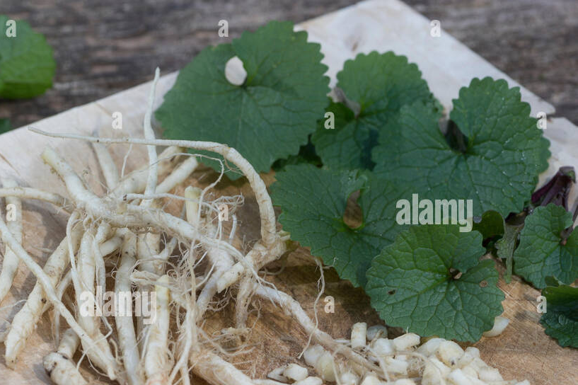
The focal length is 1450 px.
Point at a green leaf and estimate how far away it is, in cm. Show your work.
Position in the image: (482, 156)
Endpoints: (373, 151), (547, 149)
Size in pixels = sqrt((547 - 373)^2 + (151 - 149)^2) = 174 px
Actual size: about 5.9 cm
Distance from the camera = focal length * actual size / size in pixels = 1450 * 5.9 / 174 = 49.2 cm
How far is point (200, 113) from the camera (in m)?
0.50
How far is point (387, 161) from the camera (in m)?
0.49
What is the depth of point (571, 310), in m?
0.46
